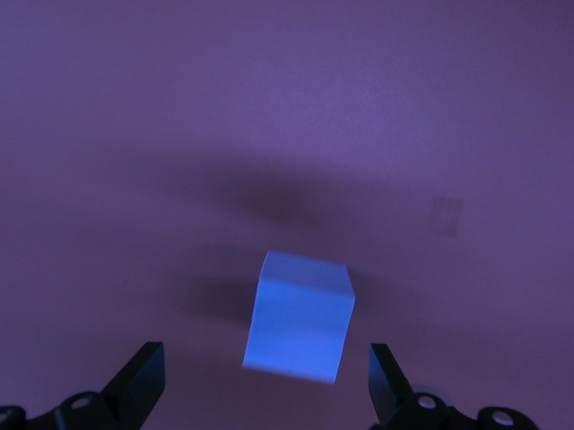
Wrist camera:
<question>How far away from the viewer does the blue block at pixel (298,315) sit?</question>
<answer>22.7cm</answer>
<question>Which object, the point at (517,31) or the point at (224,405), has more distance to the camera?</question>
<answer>the point at (224,405)</answer>
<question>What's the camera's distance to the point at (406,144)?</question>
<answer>25.6cm</answer>
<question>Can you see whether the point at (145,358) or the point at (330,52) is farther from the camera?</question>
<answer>the point at (330,52)</answer>
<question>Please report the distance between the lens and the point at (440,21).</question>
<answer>23.8cm</answer>
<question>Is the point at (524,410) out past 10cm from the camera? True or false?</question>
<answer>true</answer>
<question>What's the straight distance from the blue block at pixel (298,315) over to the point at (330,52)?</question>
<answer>18.3cm</answer>
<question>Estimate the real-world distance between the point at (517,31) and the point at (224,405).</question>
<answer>37.6cm</answer>
